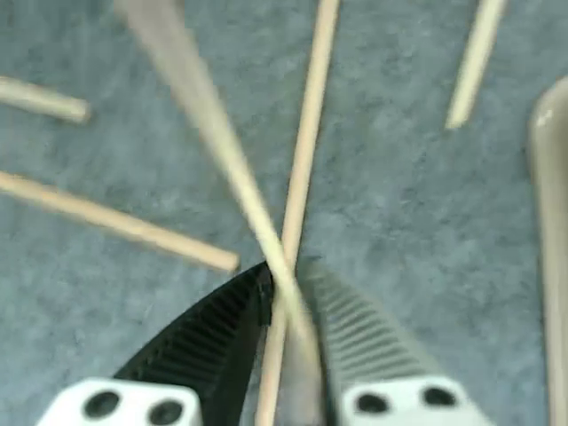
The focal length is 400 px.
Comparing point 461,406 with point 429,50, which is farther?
point 429,50

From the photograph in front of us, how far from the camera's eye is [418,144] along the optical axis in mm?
141

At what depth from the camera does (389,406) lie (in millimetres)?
72

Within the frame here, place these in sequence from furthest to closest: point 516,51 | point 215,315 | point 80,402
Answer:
point 516,51 > point 215,315 > point 80,402

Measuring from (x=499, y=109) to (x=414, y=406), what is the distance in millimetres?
108

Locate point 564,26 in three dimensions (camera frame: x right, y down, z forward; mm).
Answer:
(92, -61, 131)

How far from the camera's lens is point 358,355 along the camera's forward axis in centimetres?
8.8

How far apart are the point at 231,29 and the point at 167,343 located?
4.38 inches

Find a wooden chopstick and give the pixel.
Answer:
(303, 160)

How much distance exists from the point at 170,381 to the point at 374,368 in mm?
42

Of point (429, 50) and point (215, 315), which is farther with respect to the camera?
point (429, 50)

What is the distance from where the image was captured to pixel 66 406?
7.1cm

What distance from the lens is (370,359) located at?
3.39 inches

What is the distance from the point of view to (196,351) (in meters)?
0.09

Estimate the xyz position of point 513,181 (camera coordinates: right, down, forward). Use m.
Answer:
(0.078, -0.011, 0.138)

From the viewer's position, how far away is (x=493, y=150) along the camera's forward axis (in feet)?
0.45

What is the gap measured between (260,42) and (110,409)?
0.411ft

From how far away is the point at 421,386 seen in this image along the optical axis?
7.6 cm
